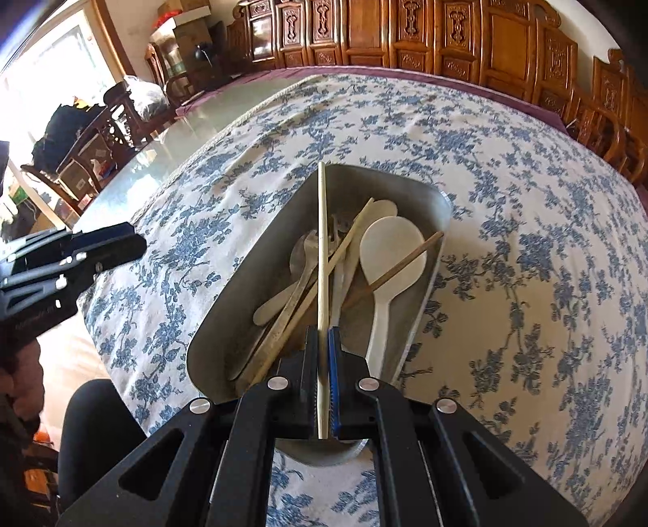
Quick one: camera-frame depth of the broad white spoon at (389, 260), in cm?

approx. 18.4 cm

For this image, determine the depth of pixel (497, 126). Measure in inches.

approx. 12.3 in

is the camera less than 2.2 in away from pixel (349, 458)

no

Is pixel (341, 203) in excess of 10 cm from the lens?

yes

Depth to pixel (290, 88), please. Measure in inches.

approx. 19.7 in

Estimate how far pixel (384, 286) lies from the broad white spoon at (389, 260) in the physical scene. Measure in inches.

approx. 0.8 in

